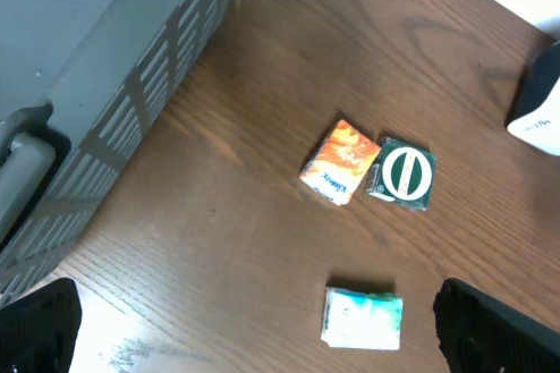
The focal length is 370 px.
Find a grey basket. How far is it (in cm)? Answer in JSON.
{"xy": [107, 74], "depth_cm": 17.5}
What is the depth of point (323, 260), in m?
0.387
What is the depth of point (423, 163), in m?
0.392
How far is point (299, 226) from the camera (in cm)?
38.8
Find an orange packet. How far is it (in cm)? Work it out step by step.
Pixel: (336, 169)
Edges: (320, 192), (361, 135)
Size in pixels = sqrt((361 - 320)^2 + (192 - 135)^2) = 70 px
Physical size: about 7.3 cm
Distance from the camera = focal length * physical size / size in pixels = 370 * 7.3 / 70 = 38.6 cm
